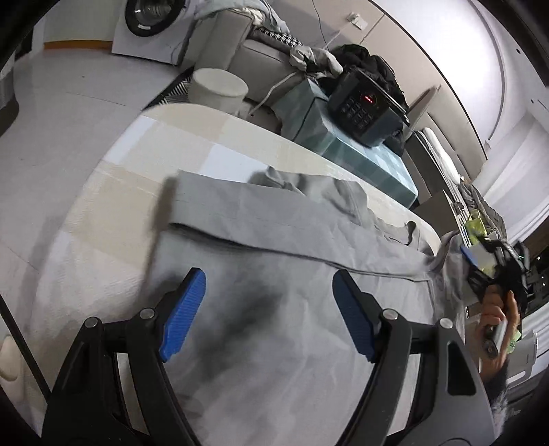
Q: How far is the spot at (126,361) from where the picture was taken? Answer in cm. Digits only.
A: 7.9
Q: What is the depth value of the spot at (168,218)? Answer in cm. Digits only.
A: 13.9
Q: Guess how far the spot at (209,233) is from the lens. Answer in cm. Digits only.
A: 14.1
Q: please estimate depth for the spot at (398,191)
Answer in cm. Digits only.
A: 75.3
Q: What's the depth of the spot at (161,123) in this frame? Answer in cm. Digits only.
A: 18.2
